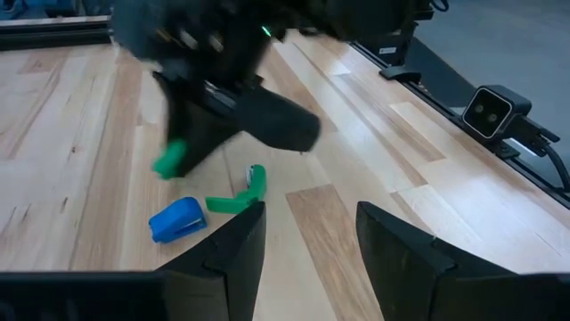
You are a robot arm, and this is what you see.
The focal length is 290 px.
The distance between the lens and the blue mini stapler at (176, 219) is 20.9 cm.
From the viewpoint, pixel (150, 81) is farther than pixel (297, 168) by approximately 12.9 cm.
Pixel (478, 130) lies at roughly 31.5 cm from the camera.
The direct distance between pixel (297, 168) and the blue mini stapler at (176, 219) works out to 11.9 cm.
